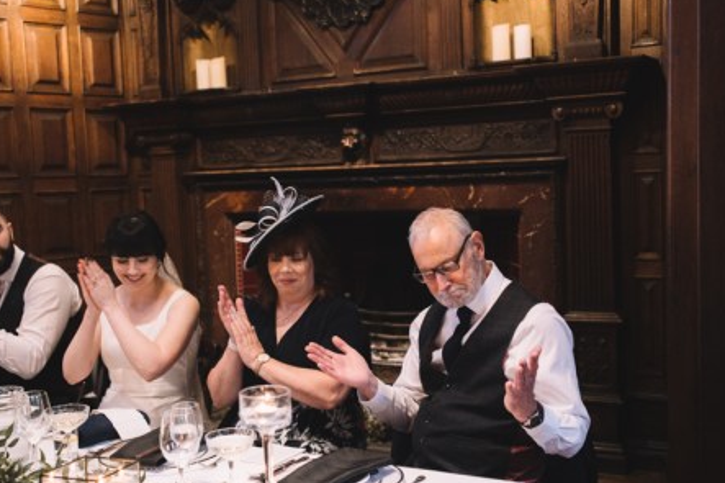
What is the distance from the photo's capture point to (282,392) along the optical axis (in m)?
1.78

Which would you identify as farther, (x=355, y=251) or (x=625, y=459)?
(x=355, y=251)

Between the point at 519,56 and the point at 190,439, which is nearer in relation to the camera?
the point at 190,439

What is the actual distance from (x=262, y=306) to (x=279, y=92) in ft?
7.79

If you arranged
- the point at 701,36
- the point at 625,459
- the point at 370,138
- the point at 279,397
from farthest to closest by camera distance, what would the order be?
the point at 370,138 > the point at 625,459 > the point at 701,36 > the point at 279,397

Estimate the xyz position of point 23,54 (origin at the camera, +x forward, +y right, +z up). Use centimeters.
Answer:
(540, -192, 106)

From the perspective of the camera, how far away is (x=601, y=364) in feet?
14.0

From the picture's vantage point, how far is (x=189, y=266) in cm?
558

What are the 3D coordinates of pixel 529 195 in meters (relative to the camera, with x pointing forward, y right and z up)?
(4.43, 0.79, 0.22)

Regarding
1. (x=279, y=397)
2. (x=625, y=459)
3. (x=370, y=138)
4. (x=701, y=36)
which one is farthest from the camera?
(x=370, y=138)

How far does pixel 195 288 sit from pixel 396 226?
127 centimetres

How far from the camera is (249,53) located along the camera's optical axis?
5.37 m

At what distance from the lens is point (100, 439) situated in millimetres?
2336

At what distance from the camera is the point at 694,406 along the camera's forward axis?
2846 millimetres

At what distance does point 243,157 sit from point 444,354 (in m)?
3.19

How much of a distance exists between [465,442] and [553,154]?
2328 millimetres

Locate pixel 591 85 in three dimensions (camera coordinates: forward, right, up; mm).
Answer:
(4127, 1010, 685)

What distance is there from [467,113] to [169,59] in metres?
2.00

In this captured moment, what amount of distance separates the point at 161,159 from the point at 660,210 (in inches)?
114

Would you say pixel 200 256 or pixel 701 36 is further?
pixel 200 256

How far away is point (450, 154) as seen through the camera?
15.4 ft

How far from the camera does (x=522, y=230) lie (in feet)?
14.6

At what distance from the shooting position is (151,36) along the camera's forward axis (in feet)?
18.3
